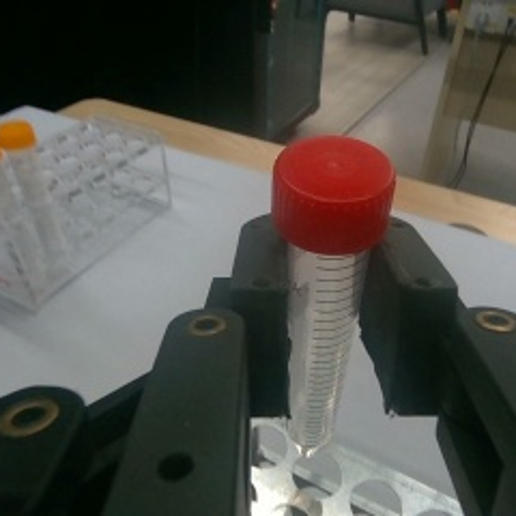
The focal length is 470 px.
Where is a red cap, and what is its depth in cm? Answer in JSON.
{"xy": [332, 183], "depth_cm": 7.9}
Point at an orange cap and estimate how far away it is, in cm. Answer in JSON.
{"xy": [16, 136], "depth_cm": 27.7}
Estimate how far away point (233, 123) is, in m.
1.618
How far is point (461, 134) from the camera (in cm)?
151.9
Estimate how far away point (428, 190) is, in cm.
51.5
